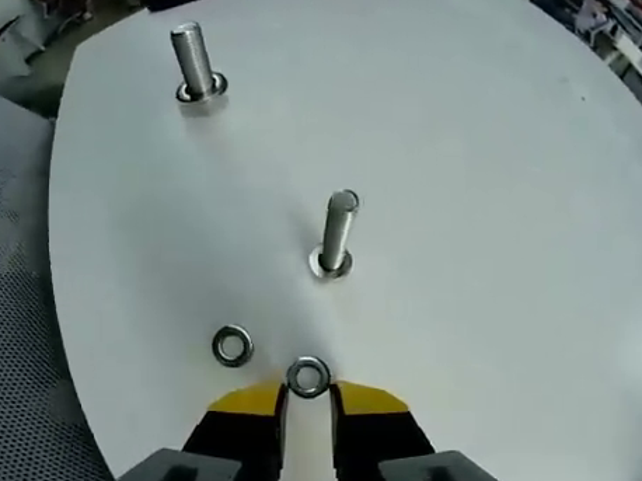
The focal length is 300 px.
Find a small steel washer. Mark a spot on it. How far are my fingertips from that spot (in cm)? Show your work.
Where the fingertips would meet: pixel (321, 374), depth ≈ 12.8 cm
Small steel washer: pixel (309, 376), depth ≈ 12.4 cm
Ahead = object depth − fingertip depth = 12.4 − 12.8 = -0.4 cm
Right of the fingertips ≈ -0.6 cm
Down from the fingertips ≈ 0.0 cm
Straight-line distance = √(ahead² + right² + down²) = √((-0.4)² + (-0.6)² + 0.0²) = 0.7 cm
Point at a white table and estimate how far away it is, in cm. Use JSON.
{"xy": [498, 199], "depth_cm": 15.6}
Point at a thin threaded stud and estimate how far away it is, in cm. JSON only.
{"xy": [335, 234], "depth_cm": 10.2}
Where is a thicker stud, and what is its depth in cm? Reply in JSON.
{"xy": [194, 62], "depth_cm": 15.0}
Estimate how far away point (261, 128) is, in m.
0.178
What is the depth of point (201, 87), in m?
0.168
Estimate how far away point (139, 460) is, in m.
0.107
